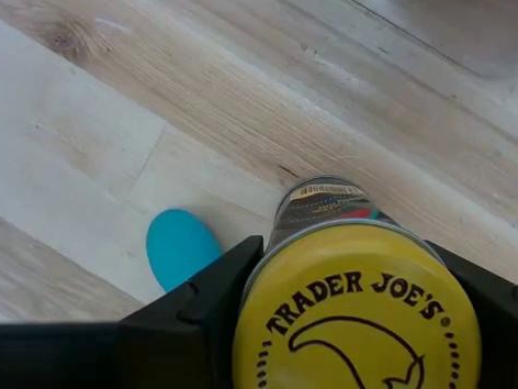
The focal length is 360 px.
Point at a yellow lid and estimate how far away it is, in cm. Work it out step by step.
Location: (358, 319)
Opposite edges: (244, 306), (471, 306)
Apparent span = 471 - 244 = 227 px
Actual span: about 4.2 cm
Depth = focal length * actual span / apparent span = 360 * 4.2 / 227 = 6.7 cm
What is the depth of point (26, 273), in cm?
18.5
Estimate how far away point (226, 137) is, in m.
0.172
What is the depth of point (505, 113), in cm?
16.4
